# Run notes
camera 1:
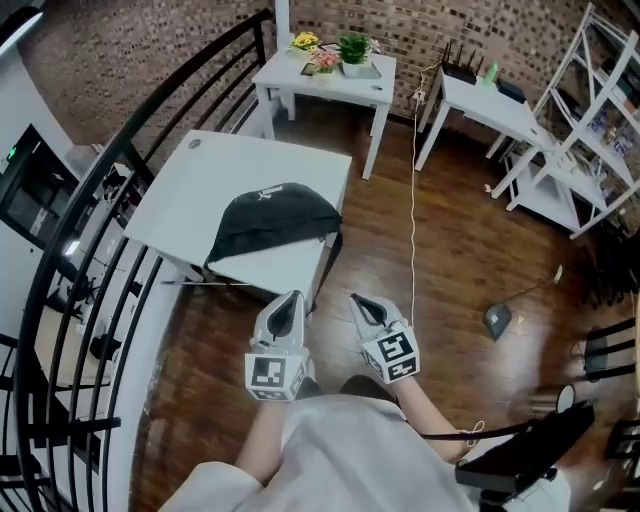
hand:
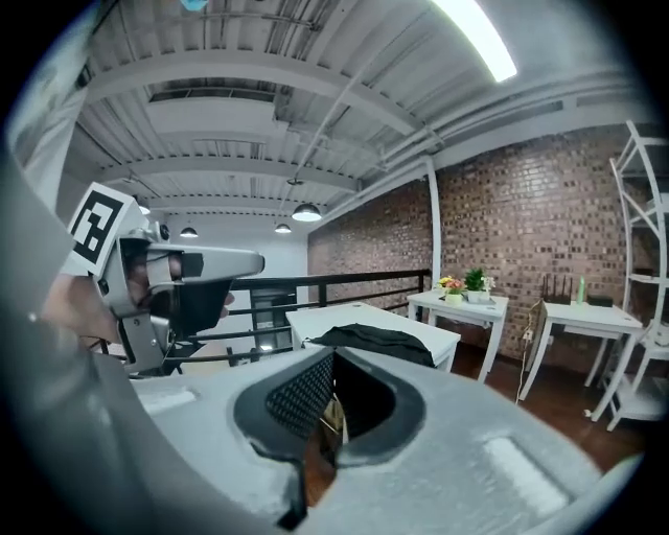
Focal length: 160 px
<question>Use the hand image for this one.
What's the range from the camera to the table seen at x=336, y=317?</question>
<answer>93 centimeters</answer>
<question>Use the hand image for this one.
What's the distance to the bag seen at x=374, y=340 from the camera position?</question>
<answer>51 centimeters</answer>
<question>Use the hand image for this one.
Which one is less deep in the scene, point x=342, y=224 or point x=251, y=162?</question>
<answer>Point x=251, y=162</answer>
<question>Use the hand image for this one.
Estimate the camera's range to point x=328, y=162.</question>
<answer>260 centimeters</answer>
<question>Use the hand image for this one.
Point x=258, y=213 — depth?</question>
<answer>534 centimeters</answer>
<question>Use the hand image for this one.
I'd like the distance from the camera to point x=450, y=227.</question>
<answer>174 centimeters</answer>
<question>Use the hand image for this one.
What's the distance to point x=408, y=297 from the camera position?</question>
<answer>141 centimeters</answer>
